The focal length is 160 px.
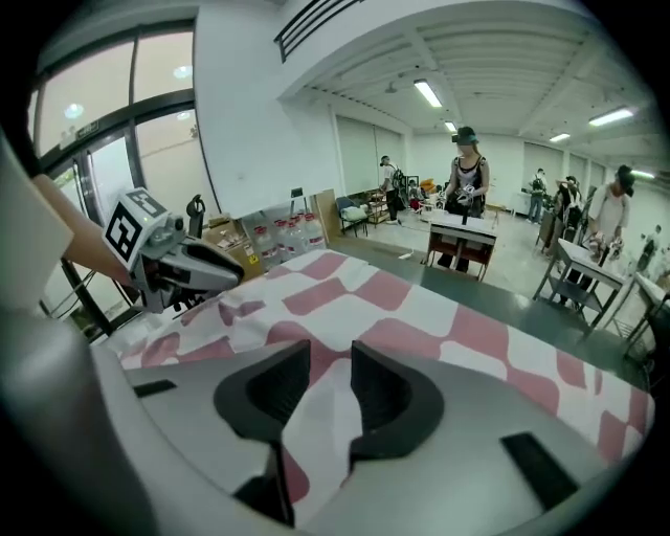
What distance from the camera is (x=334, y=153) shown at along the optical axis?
9.248ft

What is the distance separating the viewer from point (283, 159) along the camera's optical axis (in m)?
2.21

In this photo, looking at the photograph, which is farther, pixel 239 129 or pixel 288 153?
pixel 288 153

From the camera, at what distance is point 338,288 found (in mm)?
239

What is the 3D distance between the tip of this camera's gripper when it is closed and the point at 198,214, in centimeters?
151.9

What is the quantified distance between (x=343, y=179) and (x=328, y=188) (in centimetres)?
47.0

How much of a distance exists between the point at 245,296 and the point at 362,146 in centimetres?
451.5

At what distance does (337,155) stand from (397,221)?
2.10 meters

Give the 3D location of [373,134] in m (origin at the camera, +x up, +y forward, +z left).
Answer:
(3.578, 3.552, -1.121)

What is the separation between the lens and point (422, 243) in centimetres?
262.9

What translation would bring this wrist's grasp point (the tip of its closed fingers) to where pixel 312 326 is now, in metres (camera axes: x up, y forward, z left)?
(-0.021, 0.077, 0.017)

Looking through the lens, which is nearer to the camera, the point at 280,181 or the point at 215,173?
the point at 215,173

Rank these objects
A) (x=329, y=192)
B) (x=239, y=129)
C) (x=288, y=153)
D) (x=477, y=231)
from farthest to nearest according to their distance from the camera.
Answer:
1. (x=329, y=192)
2. (x=288, y=153)
3. (x=239, y=129)
4. (x=477, y=231)

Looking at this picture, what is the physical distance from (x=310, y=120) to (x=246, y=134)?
3.994 feet

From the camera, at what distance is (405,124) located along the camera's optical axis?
400.2 centimetres

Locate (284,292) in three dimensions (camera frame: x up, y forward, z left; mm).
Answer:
(-44, 245, 77)

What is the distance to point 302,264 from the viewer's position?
1.035 ft

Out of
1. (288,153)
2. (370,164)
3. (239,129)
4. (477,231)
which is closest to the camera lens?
(477,231)

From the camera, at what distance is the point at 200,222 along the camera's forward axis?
3.343 feet

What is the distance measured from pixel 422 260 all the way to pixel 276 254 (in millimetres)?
1875

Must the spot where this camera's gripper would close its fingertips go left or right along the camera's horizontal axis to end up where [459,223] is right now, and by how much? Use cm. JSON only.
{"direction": "right", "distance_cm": 111.1}

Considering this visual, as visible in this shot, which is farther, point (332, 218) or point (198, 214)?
point (332, 218)

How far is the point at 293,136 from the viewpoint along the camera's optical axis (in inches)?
85.31

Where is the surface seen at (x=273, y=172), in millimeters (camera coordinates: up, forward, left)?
(1440, 2175, 910)

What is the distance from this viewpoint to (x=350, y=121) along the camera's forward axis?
115.25 inches

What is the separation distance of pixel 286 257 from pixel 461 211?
2.15 meters
